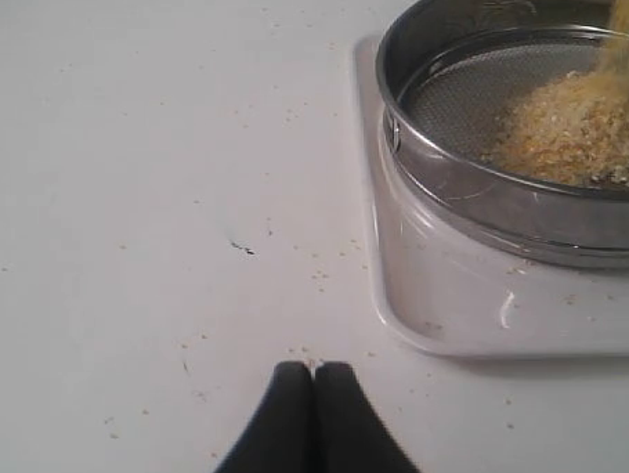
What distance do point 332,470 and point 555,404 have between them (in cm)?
20.4

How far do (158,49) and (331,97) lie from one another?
0.13 metres

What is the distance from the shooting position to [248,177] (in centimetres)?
36.4

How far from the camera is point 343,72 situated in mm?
437

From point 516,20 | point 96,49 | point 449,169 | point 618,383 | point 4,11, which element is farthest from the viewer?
point 4,11

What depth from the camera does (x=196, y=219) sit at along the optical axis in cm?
34.2

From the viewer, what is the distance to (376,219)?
13.17 inches

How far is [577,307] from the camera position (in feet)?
0.96

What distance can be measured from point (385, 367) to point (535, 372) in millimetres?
59

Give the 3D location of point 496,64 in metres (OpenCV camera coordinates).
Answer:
(0.112, -0.106, 0.422)

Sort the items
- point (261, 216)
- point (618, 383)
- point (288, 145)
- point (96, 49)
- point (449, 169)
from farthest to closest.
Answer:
point (96, 49), point (288, 145), point (261, 216), point (449, 169), point (618, 383)

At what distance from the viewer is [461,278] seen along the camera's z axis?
12.10 inches

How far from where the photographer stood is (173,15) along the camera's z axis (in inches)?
19.65

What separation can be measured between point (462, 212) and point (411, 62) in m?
0.12

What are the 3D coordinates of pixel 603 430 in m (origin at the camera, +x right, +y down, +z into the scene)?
(0.106, 0.071, 0.255)

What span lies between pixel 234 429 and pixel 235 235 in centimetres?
10.5

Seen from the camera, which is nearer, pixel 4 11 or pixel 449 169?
pixel 449 169

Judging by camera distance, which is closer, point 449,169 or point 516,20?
point 449,169

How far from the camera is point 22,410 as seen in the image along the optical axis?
26.5 cm

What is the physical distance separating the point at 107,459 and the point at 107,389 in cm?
3.1

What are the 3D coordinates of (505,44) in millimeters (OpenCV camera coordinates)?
(120, -120, 430)

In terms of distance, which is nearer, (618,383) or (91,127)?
(618,383)

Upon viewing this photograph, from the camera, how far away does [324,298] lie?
0.991ft
